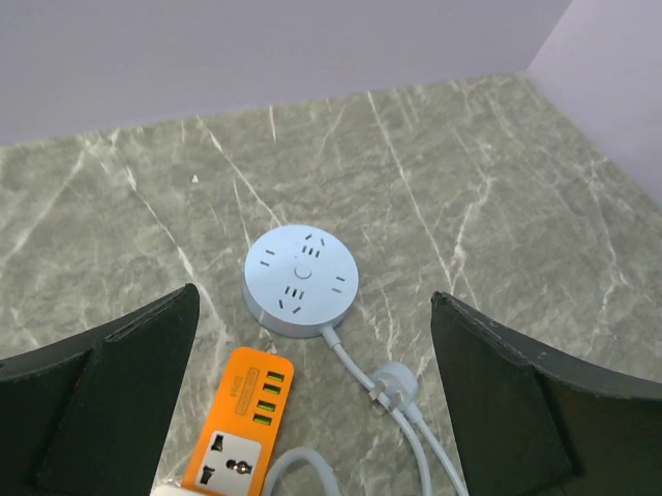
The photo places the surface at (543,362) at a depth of 84 millimeters.
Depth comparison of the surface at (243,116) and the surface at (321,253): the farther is the surface at (243,116).
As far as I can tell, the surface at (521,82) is 693 millimeters from the camera.
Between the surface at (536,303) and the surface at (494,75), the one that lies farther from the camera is the surface at (494,75).
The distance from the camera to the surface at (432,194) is 486 millimeters.
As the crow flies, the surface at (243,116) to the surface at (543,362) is 468 millimeters.
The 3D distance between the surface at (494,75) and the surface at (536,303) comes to 437 millimeters.
